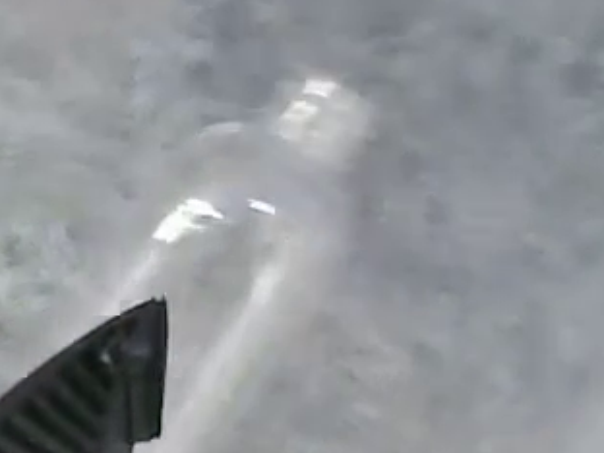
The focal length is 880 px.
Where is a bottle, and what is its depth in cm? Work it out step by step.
Location: (241, 241)
Edge pixels: (116, 269), (264, 358)
Size in pixels = sqrt((264 - 116)**2 + (358 - 269)**2) = 173 px
Real size ~ 3.9 cm
Distance from the camera = focal length * real size / size in pixels = 880 * 3.9 / 173 = 19.8 cm
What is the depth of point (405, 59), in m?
0.187
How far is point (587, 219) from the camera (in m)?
0.200
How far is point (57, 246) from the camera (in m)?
0.188
